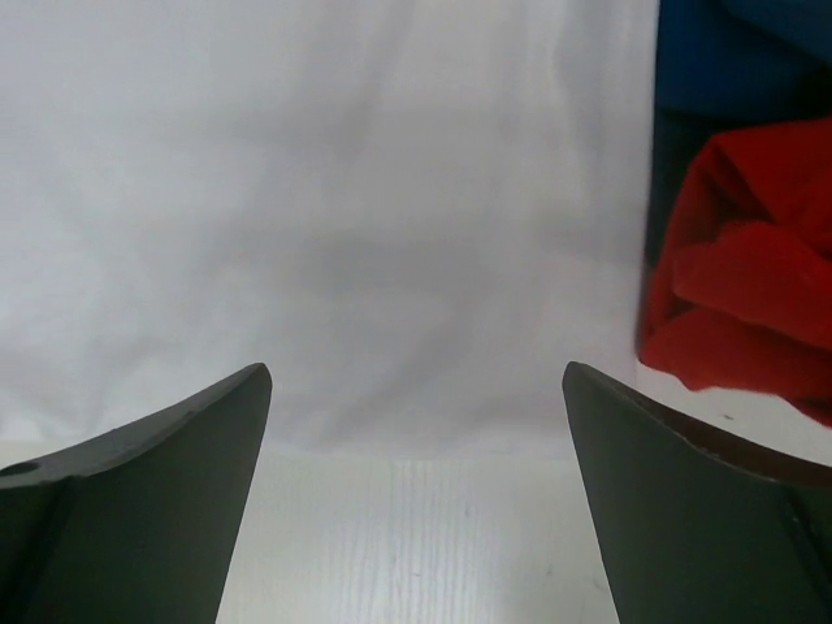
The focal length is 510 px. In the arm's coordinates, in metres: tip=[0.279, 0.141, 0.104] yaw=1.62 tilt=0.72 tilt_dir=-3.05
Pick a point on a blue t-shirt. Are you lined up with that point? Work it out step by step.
Blue t-shirt: pixel (741, 52)
Going straight down, the gripper lands at: (422, 324)
Gap right in the image ≈ 0.113 m
Gap up in the image ≈ 0.105 m
Image right, in the arm's axes = (cos(yaw), sin(yaw)) = (cos(1.62), sin(1.62)) = (-0.049, 0.999)
Image up, in the arm's axes = (-sin(yaw), cos(yaw)) = (-0.999, -0.049)
Move = gap right × image right + gap up × image up = 0.113 × (-0.049, 0.999) + 0.105 × (-0.999, -0.049) = (-0.110, 0.108) m
Goal = tip + move = (0.279, 0.141) + (-0.110, 0.108) = (0.169, 0.249) m
Length of the move = √((-0.110)² + 0.108²) = 0.154 m
Lined up (within 0.02 m)? 0.154 ≥ 0.02, so no
